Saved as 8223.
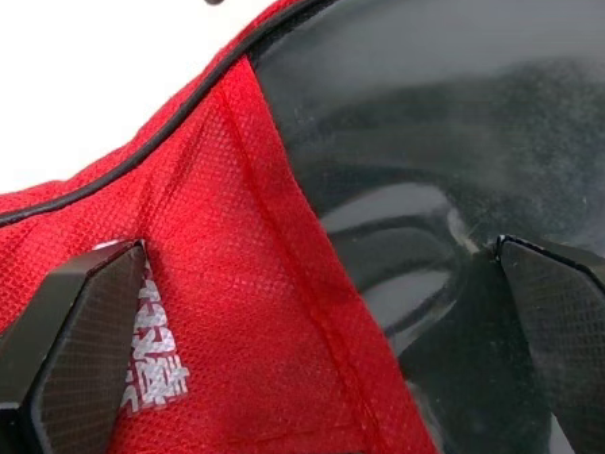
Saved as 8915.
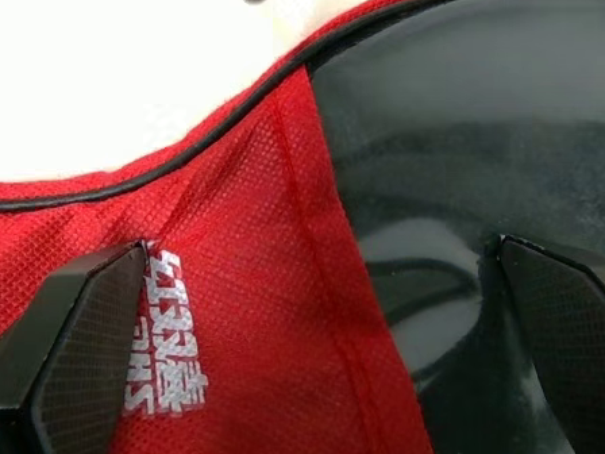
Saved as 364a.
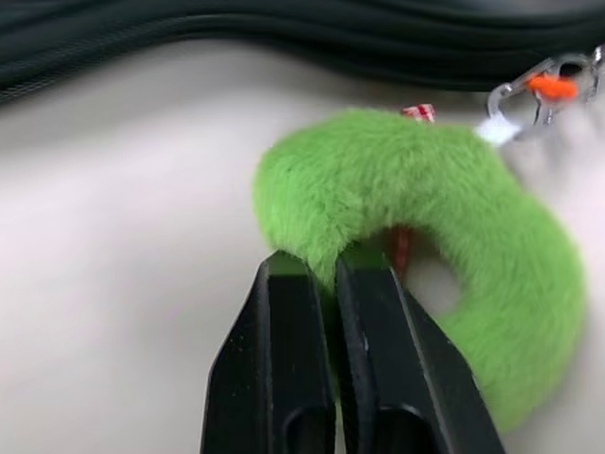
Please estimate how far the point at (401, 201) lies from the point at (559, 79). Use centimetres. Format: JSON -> {"value_cm": 5.7}
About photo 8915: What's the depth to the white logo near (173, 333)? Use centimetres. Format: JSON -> {"value_cm": 9.4}
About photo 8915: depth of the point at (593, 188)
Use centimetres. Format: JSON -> {"value_cm": 11.3}
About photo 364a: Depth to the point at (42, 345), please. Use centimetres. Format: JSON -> {"value_cm": 10.3}
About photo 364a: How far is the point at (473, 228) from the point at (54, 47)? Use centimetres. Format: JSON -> {"value_cm": 9.2}
